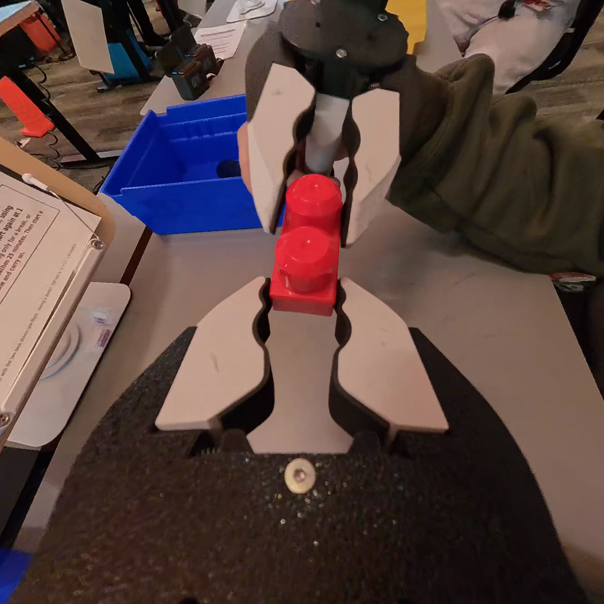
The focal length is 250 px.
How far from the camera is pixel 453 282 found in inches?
12.54

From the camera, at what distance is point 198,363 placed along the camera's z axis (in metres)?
0.077

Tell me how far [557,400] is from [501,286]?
0.428 feet

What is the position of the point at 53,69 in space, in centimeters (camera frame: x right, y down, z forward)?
(-318.3, -296.6, 324.0)

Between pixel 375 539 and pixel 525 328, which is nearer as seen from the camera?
pixel 375 539

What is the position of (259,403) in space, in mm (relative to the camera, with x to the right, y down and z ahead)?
(-12, 28, 70)

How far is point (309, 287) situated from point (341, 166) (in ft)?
1.385

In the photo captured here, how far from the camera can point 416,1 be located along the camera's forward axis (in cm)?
48.8

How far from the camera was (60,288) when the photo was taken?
0.869 feet

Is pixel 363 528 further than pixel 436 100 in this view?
No

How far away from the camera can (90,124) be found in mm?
2339

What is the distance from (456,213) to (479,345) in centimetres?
14.6

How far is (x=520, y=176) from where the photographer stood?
0.786 ft

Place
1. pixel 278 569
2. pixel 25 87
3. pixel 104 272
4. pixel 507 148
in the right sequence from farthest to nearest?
pixel 25 87, pixel 104 272, pixel 507 148, pixel 278 569

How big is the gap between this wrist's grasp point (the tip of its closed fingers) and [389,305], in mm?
208

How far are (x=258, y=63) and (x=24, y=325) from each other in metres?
0.300

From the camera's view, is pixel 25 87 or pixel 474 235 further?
pixel 25 87

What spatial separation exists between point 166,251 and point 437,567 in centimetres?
47.5

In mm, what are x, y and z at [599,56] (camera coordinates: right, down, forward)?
(1930, -1591, 1642)

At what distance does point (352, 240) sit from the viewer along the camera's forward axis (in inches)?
4.97

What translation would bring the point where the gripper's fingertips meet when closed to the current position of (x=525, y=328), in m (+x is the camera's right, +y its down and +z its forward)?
(0.248, 0.040, 0.137)

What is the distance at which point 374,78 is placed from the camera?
14.7cm

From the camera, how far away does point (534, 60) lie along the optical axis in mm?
819

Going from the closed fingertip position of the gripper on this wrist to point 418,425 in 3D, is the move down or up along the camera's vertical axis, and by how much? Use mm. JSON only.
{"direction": "down", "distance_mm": 41}

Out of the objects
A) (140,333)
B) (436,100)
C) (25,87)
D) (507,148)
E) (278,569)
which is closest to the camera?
(278,569)

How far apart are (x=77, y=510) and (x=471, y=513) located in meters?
0.072

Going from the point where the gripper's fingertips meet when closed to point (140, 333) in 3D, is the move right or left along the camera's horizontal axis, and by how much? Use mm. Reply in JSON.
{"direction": "left", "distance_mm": 228}
